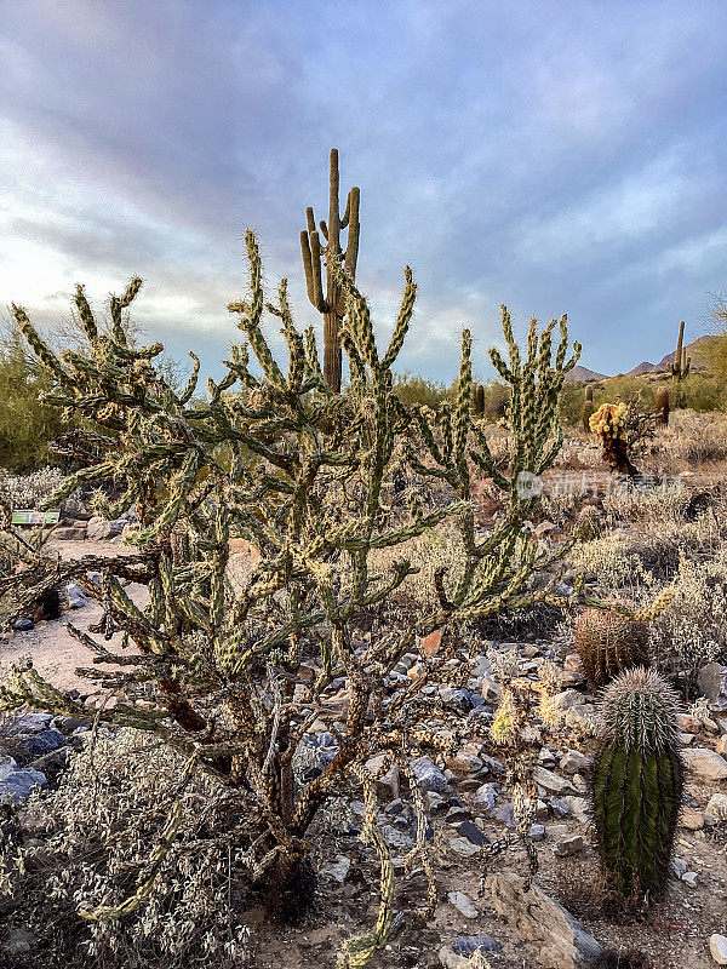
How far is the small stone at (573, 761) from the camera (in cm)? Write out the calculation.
Edges: (559, 762), (592, 762)
True span ≈ 18.6 cm
Span in pixels = 592 - 559 = 33 px
Focal length ≈ 690 px
Distance = focal length * true span / span in pixels = 690 * 18.6 / 33 = 388.9 cm
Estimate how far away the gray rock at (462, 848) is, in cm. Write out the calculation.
Edges: (450, 839), (474, 854)
True span ≈ 13.0 cm
Span in pixels = sqrt((474 - 450)^2 + (854 - 839)^2) = 28 px
Distance = focal length * true span / span in pixels = 690 * 13.0 / 28 = 320.4 cm
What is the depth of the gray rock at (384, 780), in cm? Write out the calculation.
Edges: (377, 754), (395, 799)
True span ≈ 25.0 cm
Span in pixels = sqrt((395 - 377)^2 + (799 - 754)^2) = 48 px
Distance = focal length * true span / span in pixels = 690 * 25.0 / 48 = 359.4 cm
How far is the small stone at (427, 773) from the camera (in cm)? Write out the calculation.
Edges: (421, 757), (439, 793)
True span ≈ 21.2 cm
Span in pixels = sqrt((439 - 421)^2 + (793 - 757)^2) = 40 px
Distance = focal length * true span / span in pixels = 690 * 21.2 / 40 = 365.7 cm
